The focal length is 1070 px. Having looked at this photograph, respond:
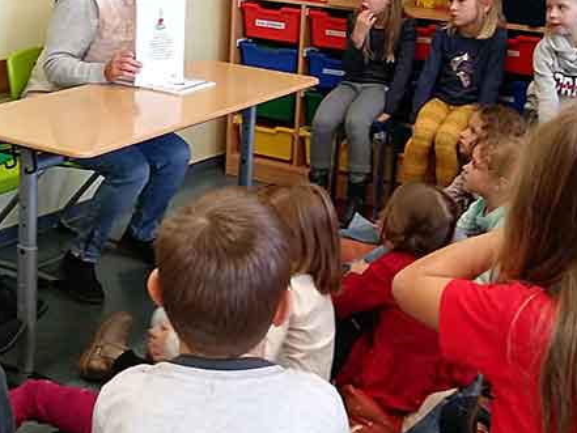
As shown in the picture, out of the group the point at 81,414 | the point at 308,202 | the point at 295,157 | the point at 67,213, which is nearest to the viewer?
the point at 81,414

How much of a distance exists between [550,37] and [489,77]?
1.01 feet

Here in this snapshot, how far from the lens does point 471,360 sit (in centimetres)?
143

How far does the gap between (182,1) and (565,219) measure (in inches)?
94.9

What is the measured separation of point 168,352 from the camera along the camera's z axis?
212cm

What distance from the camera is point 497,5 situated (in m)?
4.42

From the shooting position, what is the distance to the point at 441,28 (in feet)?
15.0

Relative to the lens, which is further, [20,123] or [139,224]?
[139,224]

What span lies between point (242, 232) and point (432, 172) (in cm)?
324

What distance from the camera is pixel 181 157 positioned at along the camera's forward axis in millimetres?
3877

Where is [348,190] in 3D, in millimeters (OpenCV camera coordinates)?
(265, -115, 4745)

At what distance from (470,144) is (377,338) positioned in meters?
0.80

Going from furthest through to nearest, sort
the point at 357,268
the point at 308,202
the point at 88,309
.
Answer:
the point at 88,309 > the point at 357,268 > the point at 308,202

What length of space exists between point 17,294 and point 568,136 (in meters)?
2.17

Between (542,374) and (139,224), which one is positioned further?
(139,224)

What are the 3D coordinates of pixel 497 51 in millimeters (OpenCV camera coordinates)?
(854, -673, 4429)

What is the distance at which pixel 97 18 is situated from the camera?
376cm

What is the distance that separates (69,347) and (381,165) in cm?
183

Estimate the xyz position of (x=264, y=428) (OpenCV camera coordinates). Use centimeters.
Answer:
(-3, 24, 123)

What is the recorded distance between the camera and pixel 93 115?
317 cm

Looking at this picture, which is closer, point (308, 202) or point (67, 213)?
point (308, 202)

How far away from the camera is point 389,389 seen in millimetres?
2713

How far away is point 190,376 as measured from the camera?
1260 mm
